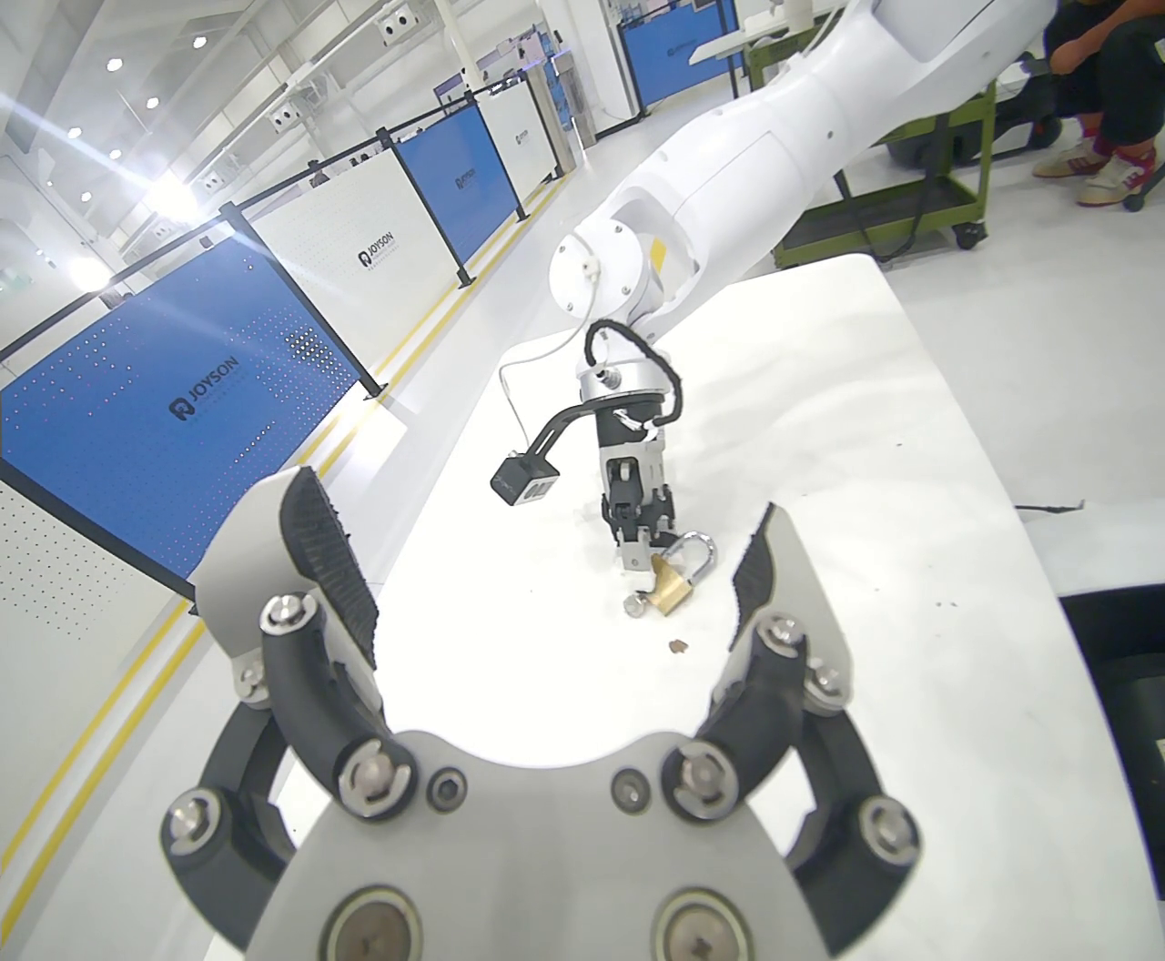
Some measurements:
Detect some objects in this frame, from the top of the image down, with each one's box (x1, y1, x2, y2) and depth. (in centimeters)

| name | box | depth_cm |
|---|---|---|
| blue partition panel | [623, 0, 736, 107] | 436.3 |
| green metal cart | [747, 30, 996, 268] | 143.9 |
| white partition panel | [478, 82, 556, 201] | 394.5 |
| blue partition panel | [399, 105, 518, 264] | 338.4 |
| white partition panel | [254, 152, 457, 368] | 262.0 |
| blue partition panel | [0, 239, 357, 578] | 167.8 |

